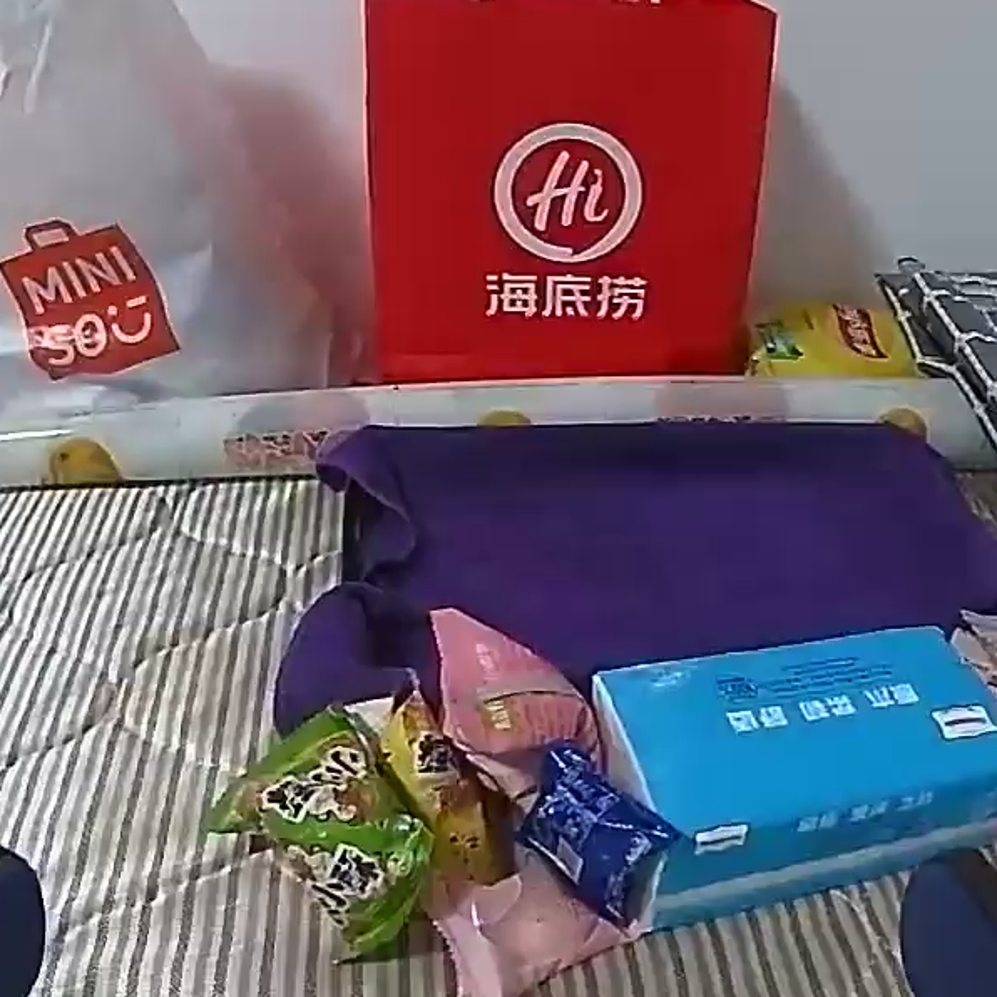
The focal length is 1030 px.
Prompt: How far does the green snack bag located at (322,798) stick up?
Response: 7cm

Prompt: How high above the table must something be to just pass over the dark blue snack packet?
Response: 6cm

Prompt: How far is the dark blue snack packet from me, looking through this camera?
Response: 32cm

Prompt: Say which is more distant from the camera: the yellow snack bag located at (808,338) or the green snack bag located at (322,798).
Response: The yellow snack bag

